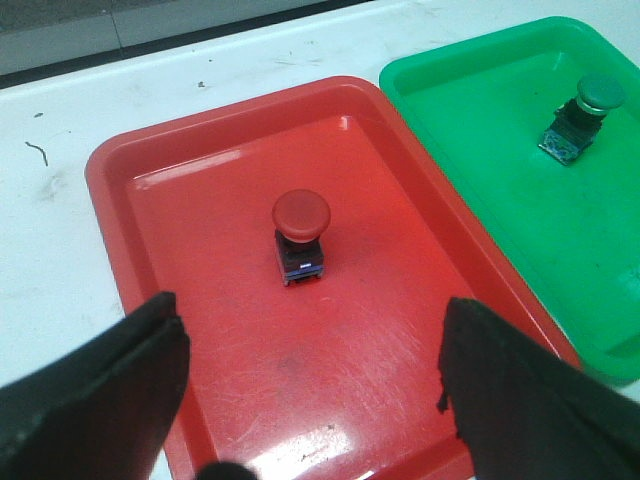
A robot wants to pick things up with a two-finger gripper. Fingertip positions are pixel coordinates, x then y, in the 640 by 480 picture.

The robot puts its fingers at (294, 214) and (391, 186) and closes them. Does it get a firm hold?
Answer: No

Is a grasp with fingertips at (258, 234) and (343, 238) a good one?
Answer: Yes

